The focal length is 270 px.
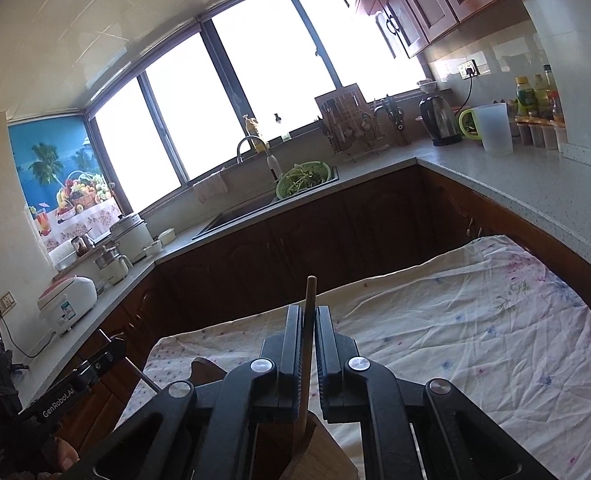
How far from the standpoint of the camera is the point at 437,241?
3.519 feet

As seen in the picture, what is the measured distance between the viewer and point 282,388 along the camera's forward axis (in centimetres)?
7.1

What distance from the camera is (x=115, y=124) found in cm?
176.2

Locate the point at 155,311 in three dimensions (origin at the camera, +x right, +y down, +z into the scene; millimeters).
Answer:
(-736, 369, 1217)

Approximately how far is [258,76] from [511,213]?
67.91 inches

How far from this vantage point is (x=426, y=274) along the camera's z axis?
39.5cm

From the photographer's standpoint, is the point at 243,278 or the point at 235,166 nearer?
the point at 243,278

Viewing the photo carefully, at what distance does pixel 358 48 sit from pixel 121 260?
2002mm

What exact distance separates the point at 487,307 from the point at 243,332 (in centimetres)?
41.3

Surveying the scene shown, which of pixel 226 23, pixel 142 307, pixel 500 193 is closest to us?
pixel 500 193

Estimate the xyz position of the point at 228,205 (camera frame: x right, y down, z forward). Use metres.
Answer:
(-0.449, -0.232, 1.729)

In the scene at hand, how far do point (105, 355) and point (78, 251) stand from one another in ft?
5.688

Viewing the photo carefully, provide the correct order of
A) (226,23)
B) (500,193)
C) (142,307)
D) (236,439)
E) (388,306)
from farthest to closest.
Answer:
(226,23) → (142,307) → (500,193) → (388,306) → (236,439)

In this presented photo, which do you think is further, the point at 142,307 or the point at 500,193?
the point at 142,307

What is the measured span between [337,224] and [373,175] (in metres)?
0.263

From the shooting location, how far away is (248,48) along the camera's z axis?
4.906ft

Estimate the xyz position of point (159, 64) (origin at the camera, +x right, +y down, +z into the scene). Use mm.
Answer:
(-1092, -1398, 1566)

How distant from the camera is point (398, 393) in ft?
0.204

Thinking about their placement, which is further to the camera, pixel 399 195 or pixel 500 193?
pixel 399 195

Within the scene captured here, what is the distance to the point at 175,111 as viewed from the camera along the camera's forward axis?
1.722 m

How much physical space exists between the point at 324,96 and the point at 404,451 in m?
1.529

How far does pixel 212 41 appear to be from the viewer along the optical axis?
4.822 feet

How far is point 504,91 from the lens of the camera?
0.759m
